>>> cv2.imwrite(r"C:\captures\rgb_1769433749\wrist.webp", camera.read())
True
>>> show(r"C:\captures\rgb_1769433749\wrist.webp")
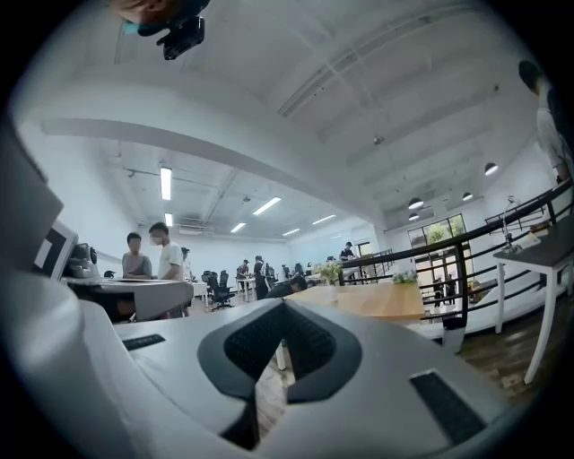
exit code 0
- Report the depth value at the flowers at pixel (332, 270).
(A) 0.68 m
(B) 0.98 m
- B
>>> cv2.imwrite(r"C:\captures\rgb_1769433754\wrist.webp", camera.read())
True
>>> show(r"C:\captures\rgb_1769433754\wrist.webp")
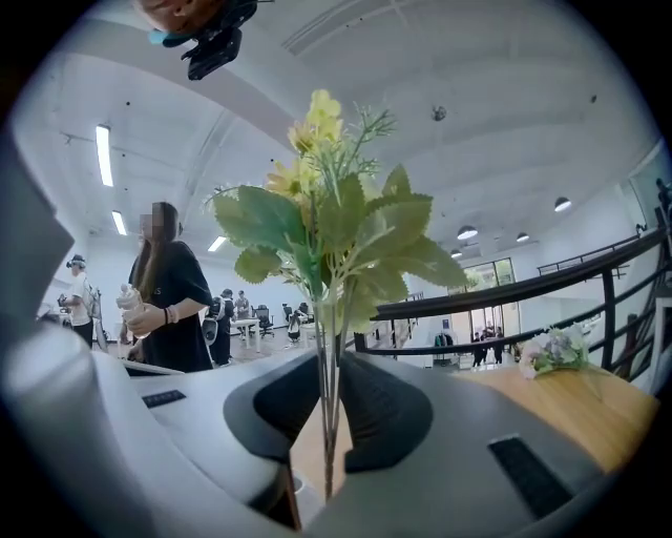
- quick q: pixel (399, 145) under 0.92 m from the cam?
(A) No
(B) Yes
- A
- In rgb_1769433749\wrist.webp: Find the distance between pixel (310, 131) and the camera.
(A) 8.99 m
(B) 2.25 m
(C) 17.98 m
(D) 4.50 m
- B
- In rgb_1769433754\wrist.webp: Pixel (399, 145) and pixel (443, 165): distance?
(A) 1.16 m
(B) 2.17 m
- A
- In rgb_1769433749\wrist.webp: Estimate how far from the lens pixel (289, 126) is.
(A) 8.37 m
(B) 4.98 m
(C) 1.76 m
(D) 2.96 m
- C
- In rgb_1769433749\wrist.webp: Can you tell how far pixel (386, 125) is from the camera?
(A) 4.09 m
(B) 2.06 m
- B
